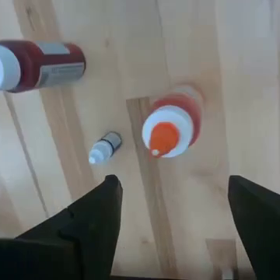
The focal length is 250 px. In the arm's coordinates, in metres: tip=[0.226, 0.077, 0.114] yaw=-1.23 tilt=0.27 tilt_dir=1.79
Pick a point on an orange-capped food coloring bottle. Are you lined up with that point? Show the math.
Orange-capped food coloring bottle: pixel (168, 129)
Where the gripper would land: (201, 117)
Offset right in the picture ≈ -0.009 m
Offset up in the picture ≈ 0.017 m (as if seen from straight overhead; perspective puts the point's pixel below the landing spot)
Picture right, in the arm's axes = (cos(yaw), sin(yaw)) = (cos(-1.23), sin(-1.23)) = (0.334, -0.942)
Picture up, in the arm's axes = (-sin(yaw), cos(yaw)) = (0.942, 0.334)
Move = offset right × picture right + offset up × picture up = -0.009 × (0.334, -0.942) + 0.017 × (0.942, 0.334) = (0.013, 0.014) m
Goal = tip + move = (0.226, 0.077) + (0.013, 0.014) = (0.239, 0.091) m
Distance to move = √(0.013² + 0.014²) = 0.019 m
Lined up (within 0.02 m)? 0.019 < 0.02, so yes
